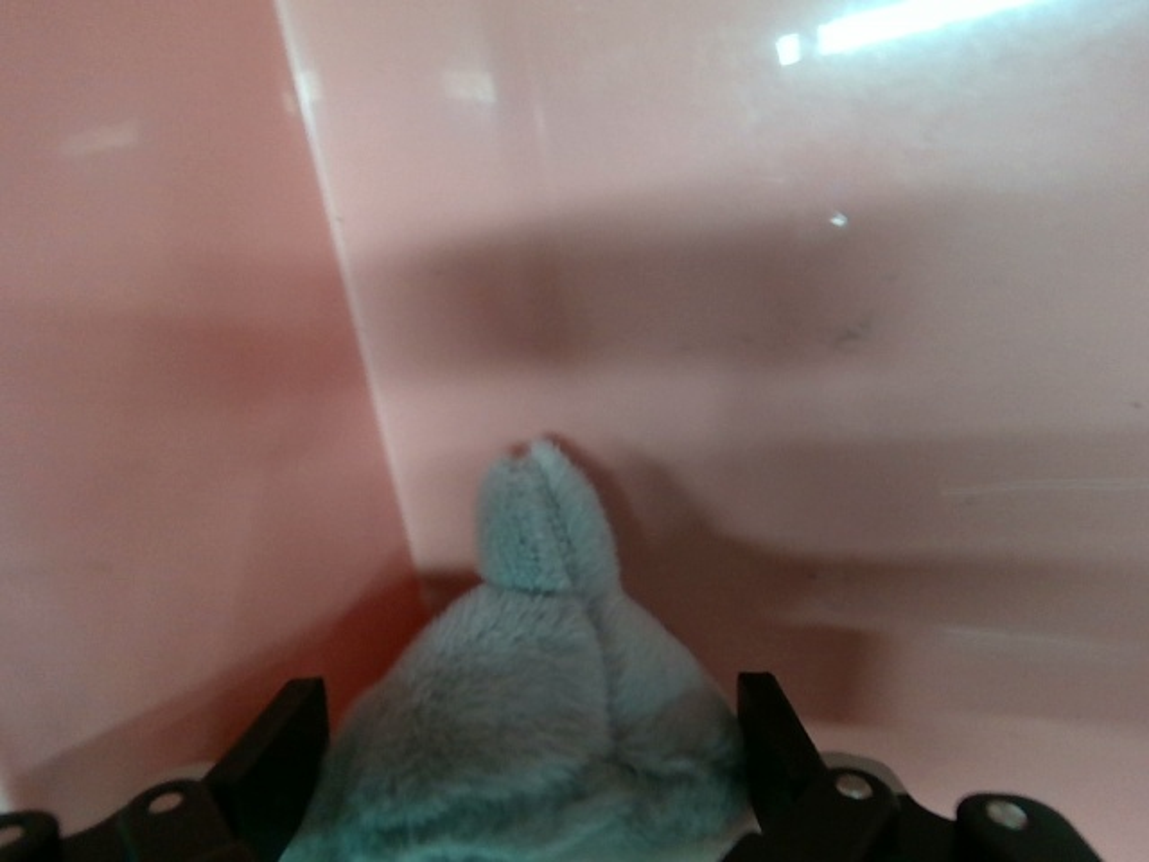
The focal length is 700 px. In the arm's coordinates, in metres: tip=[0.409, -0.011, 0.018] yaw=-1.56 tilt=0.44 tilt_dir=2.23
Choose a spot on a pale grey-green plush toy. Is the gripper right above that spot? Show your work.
Pale grey-green plush toy: pixel (539, 719)
Where the gripper would land: (571, 622)
Gap right in the picture ~ 0.013 m, after correcting for the viewing angle (in raw pixels, the point is left of the landing spot)
Gap up in the picture ~ 0.018 m, after correcting for the viewing angle (in raw pixels, the point is below the landing spot)
Picture right, in the arm's axes = (cos(yaw), sin(yaw)) = (cos(-1.56), sin(-1.56)) = (0.011, -1.000)
Picture up, in the arm's axes = (-sin(yaw), cos(yaw)) = (1.000, 0.011)
Move = gap right * picture right + gap up * picture up = 0.013 * (0.011, -1.000) + 0.018 * (1.000, 0.011) = (0.018, -0.013) m
New position = tip + move = (0.409, -0.011) + (0.018, -0.013) = (0.427, -0.024) m
Distance to move = sqrt(0.018**2 + (-0.013)**2) = 0.022 m
Lined up (within 0.02 m)? 0.022 >= 0.02, so no
